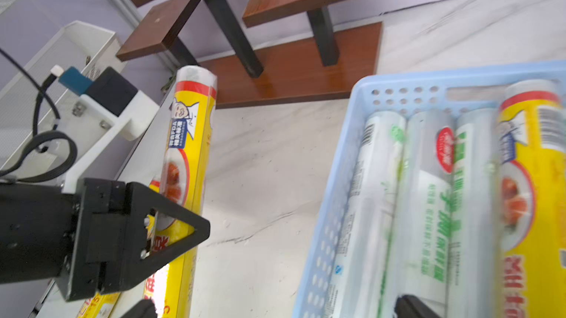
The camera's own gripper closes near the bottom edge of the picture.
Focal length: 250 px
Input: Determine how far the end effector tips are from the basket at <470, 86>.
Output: Estimated at 282 millimeters.
